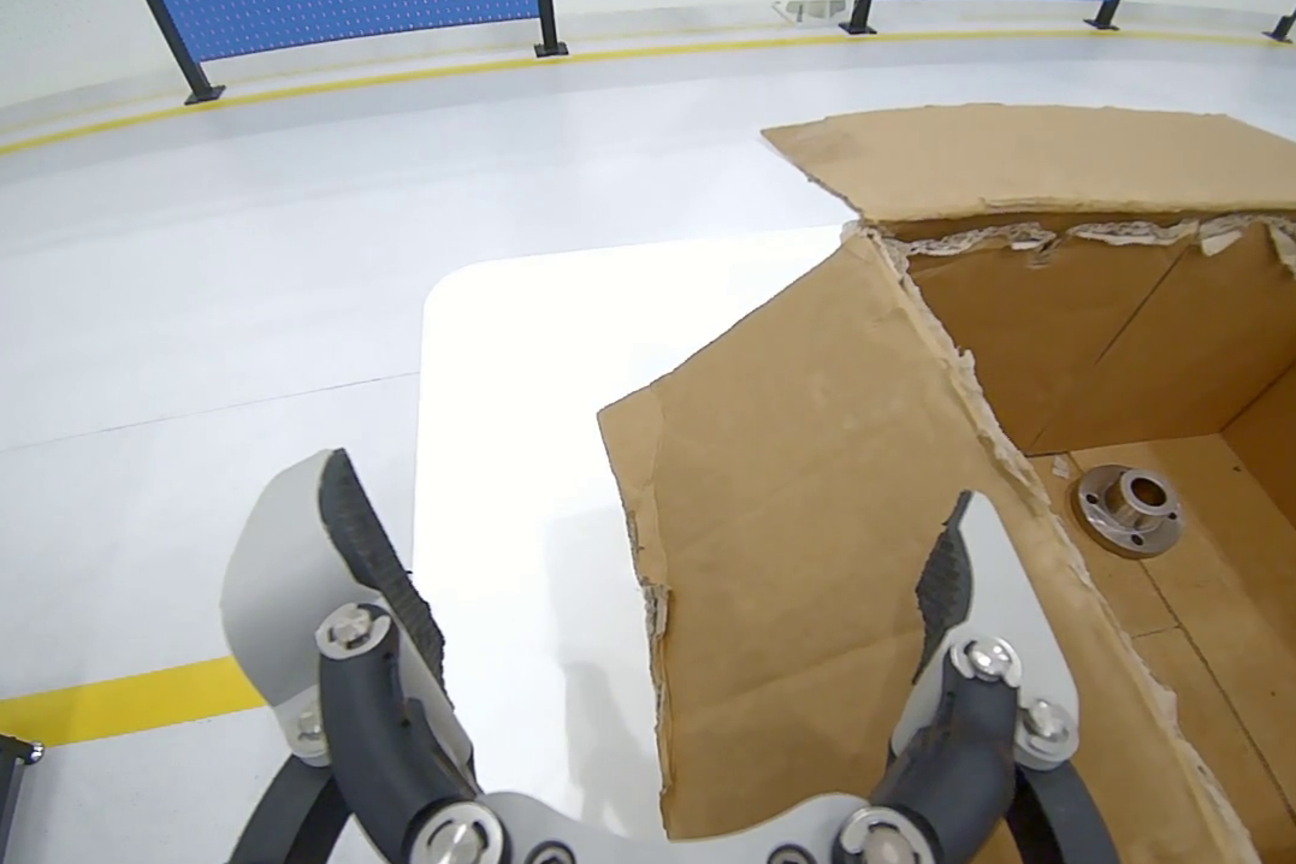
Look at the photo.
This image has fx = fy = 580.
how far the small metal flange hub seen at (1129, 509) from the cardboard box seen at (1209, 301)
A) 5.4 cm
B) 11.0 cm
B

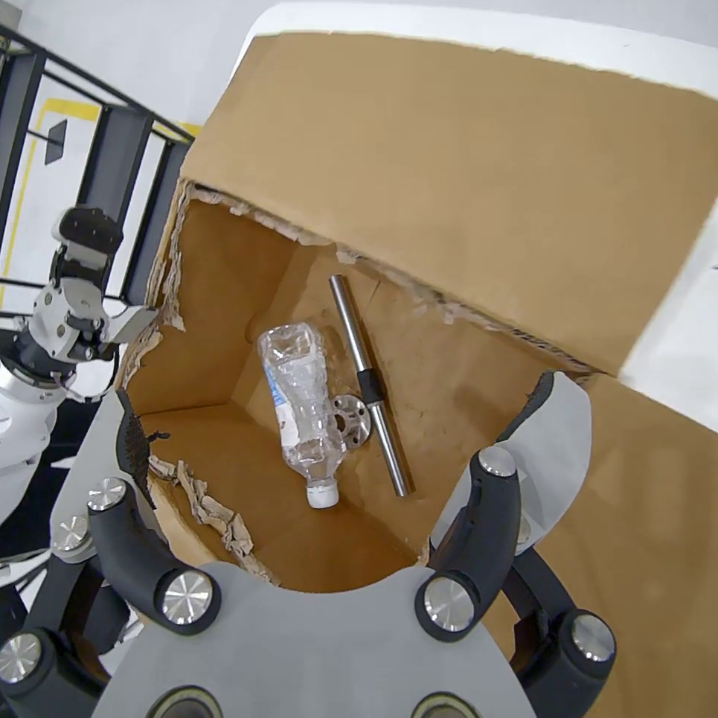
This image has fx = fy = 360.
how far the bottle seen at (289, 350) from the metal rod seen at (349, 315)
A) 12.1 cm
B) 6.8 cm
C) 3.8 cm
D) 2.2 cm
B

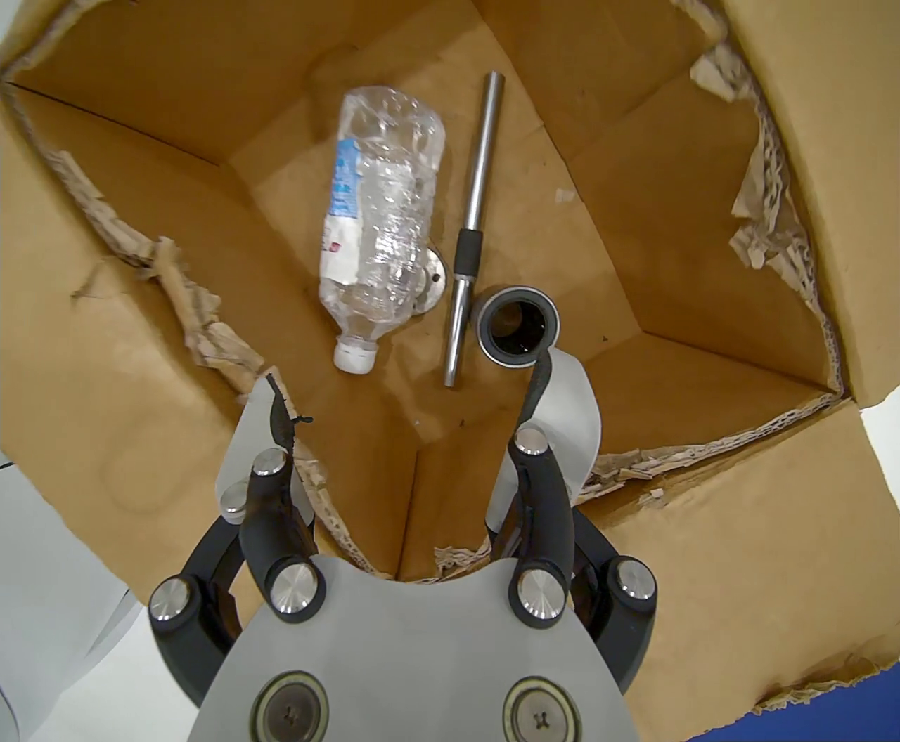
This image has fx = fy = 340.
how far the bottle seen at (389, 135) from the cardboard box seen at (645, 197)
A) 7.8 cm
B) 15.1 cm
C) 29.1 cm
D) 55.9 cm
B

